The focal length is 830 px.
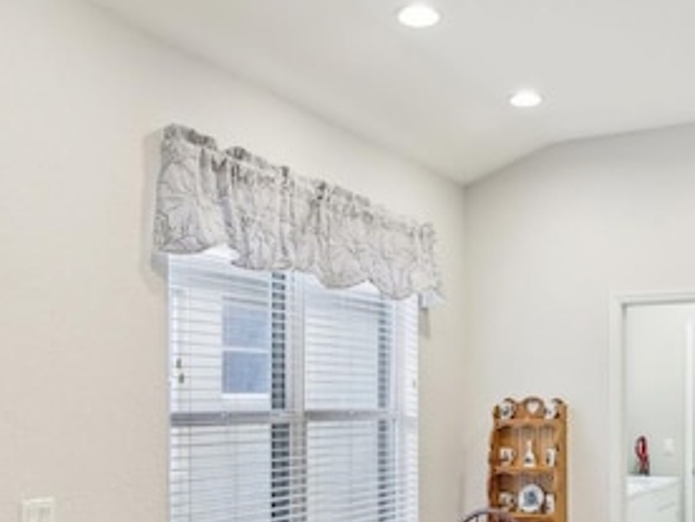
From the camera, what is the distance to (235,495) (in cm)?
333

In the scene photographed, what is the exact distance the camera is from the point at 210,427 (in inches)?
128

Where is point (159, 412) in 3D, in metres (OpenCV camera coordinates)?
(-0.65, 0.54, 2.97)

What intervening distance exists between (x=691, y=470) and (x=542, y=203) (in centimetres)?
249

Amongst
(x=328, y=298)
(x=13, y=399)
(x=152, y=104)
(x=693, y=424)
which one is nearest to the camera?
(x=13, y=399)

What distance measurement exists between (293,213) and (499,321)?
1693 millimetres

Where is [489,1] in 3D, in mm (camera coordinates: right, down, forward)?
(507, -892, 2970)

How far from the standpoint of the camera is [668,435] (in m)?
5.77

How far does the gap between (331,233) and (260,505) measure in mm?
1236

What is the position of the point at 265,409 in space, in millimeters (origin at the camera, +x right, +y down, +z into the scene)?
(-339, 639, 3537)

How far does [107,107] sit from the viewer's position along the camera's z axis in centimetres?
292

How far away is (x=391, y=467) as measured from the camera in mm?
4286

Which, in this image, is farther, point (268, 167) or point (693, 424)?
point (693, 424)

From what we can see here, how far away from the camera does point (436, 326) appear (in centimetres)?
463

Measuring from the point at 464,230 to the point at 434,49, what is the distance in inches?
68.8

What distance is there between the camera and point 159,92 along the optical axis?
10.3ft

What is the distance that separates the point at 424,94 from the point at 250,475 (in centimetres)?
183

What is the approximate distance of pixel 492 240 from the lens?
4.85m

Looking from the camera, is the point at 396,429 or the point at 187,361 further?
the point at 396,429

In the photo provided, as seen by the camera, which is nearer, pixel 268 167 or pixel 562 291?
pixel 268 167

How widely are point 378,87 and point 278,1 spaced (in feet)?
2.72

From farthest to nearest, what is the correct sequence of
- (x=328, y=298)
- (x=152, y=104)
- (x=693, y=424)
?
(x=693, y=424)
(x=328, y=298)
(x=152, y=104)

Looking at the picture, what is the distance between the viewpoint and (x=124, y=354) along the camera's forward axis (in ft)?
9.42
